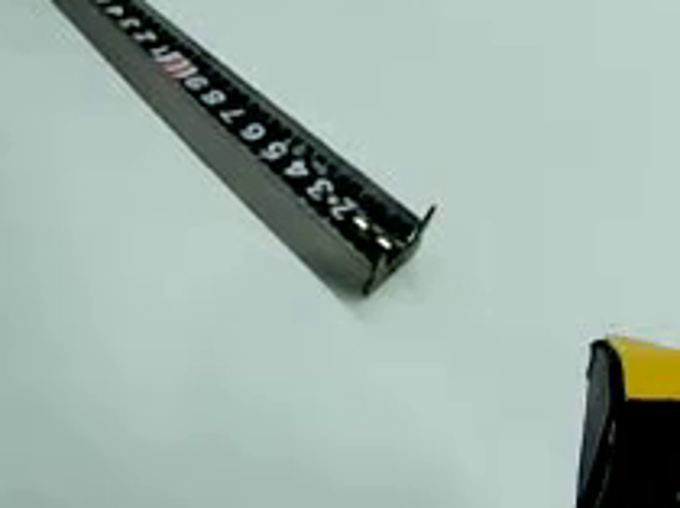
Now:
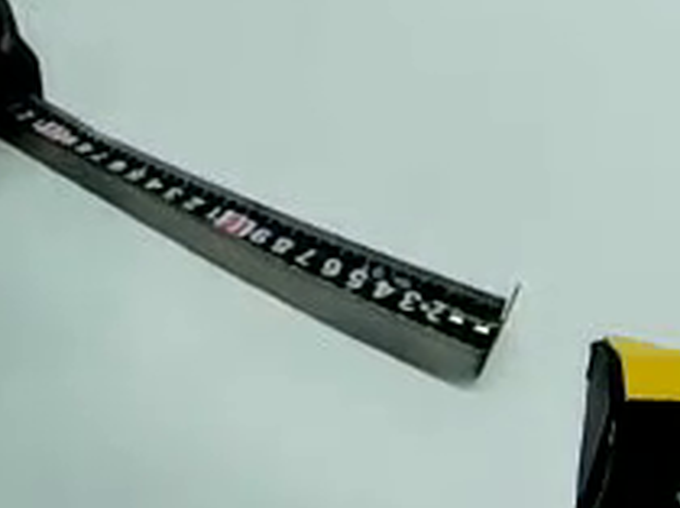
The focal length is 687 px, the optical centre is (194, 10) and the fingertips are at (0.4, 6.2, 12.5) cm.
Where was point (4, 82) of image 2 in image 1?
out of view
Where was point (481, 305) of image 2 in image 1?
[392, 217]
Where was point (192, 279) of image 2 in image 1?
[122, 111]
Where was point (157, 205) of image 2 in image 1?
[112, 31]
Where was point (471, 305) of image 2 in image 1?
[381, 214]
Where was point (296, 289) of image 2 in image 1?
[211, 146]
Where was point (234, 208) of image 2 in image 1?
[181, 50]
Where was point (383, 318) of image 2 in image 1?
[287, 200]
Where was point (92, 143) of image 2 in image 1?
out of view
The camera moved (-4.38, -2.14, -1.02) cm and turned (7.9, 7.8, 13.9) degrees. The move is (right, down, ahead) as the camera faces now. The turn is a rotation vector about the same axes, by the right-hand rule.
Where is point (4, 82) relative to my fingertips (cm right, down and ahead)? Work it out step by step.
Same point in image 1: out of view, so can't triangulate
Estimated depth ≈ 30.7 cm
Right of the camera ≈ -8.7 cm
Down from the camera ≈ 3.3 cm
From the fingertips = (right, down, depth) - fingertips = (-8.7, 3.3, 30.7) - (0.4, 6.2, 12.5) = (-9.1, -2.9, 18.2) cm
If I closed now, would that point be between the fingertips? no
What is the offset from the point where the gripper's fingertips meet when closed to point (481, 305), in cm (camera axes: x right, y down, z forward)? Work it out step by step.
Same point in image 1: (392, 217)
Lens distortion: too large to triangulate
Estimated depth ≈ 19.2 cm
Right of the camera ≈ 9.2 cm
Down from the camera ≈ 9.5 cm
From the fingertips = (right, down, depth) - fingertips = (9.2, 9.5, 19.2) - (0.4, 6.2, 12.5) = (8.8, 3.3, 6.7) cm
If I closed now, would that point be between the fingertips? no
